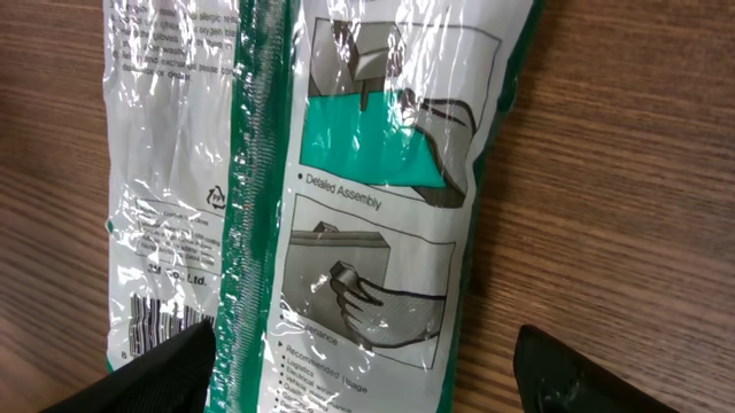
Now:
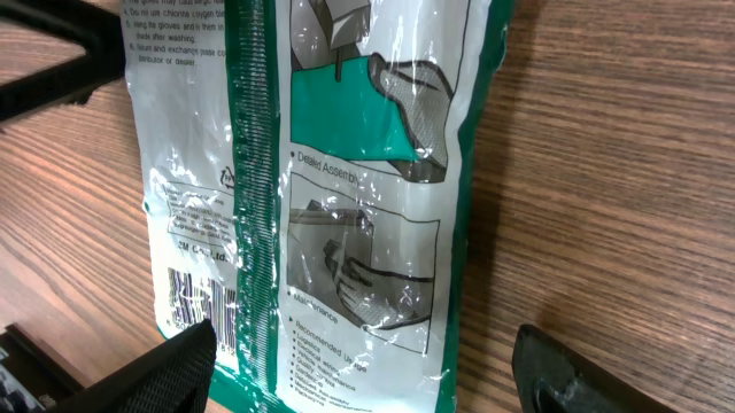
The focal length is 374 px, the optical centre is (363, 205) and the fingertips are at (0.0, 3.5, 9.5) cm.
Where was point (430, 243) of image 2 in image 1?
[445, 263]
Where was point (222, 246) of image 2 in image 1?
[201, 269]
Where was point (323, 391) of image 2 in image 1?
out of view
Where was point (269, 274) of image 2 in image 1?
[258, 298]
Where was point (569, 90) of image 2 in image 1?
[575, 132]
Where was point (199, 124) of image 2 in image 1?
[188, 141]
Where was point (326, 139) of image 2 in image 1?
[343, 163]
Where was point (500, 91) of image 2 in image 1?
[513, 129]
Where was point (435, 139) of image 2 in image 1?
[460, 169]
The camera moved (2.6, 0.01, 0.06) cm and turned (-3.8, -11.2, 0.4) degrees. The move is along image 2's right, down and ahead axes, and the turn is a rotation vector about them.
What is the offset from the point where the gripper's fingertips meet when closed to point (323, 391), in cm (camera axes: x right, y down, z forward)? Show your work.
Same point in image 1: out of view, so can't triangulate
Depth by eye ≈ 12.3 cm
Right of the camera = (x − centre x) × depth ÷ focal length = (323 − 363) × 12.3 ÷ 374 = -1.3 cm
Down from the camera = (y − centre y) × depth ÷ focal length = (391 − 205) × 12.3 ÷ 374 = 6.1 cm
From the fingertips = (right, down, depth) − fingertips = (-1.3, 6.1, 12.3) − (0.0, 3.5, 9.5) = (-1.3, 2.6, 2.8) cm
Would closing now pinch that exact spot? no
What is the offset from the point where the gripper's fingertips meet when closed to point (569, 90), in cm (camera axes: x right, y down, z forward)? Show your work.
Same point in image 1: (575, 132)
Lens distortion: small
Without the rotation = (575, 132) rotated by (3.8, 11.2, -0.4) degrees = (690, 91)
Shift in x = 690 − 569 = 121 px
Pixels from centre = 690 − 363 = 327 px
Depth = (focal length × move right − pixels from centre × move ahead) ÷ shift = (374 × 2.6 − 327 × 0.06) ÷ 121 = (972.4 − 19.62) ÷ 121 = 952.78 ÷ 121 = 7.9 cm
Right of the camera = (x − centre x) × depth ÷ focal length = (569 − 363) × 7.9 ÷ 374 = 4.4 cm
Down from the camera = (y − centre y) × depth ÷ focal length = (90 − 205) × 7.9 ÷ 374 = -2.4 cm
From the fingertips = (right, down, depth) − fingertips = (4.4, -2.4, 7.9) − (0.0, 3.5, 9.5) = (4.4, -5.9, -1.6) cm
Would closing now pinch that exact spot? no
